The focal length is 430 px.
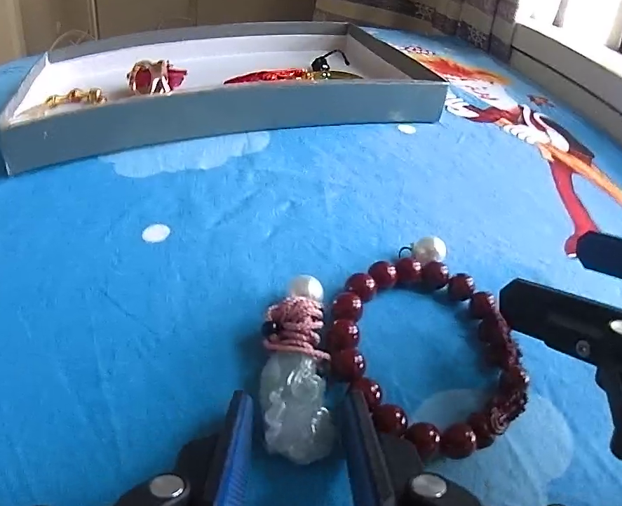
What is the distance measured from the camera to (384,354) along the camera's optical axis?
0.150 metres

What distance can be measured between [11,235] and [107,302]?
7.8 centimetres

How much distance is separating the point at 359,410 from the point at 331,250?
91 mm

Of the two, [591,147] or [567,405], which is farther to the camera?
[591,147]

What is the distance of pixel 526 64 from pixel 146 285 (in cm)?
55.2

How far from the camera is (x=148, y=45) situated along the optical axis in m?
0.341

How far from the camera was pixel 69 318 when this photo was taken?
0.146 m

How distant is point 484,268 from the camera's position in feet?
0.627

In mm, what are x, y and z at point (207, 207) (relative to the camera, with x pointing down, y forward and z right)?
(-22, 201, -49)

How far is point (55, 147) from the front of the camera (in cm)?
21.3

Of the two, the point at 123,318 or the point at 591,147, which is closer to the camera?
the point at 123,318

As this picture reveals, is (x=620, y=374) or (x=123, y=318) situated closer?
(x=620, y=374)

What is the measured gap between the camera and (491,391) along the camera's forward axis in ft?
0.465

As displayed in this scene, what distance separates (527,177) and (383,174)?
0.110 meters

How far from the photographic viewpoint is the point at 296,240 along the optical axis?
0.622ft

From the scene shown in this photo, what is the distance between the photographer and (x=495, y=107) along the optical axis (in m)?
0.357

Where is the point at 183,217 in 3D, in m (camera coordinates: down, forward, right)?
(-0.017, 0.194, -0.059)

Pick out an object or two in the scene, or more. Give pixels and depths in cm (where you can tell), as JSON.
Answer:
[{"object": "white pearl", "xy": [305, 288], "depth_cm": 15.5}, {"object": "gold chain", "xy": [75, 98]}, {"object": "black cord", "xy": [322, 62]}, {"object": "bed", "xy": [19, 295], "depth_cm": 15.1}]
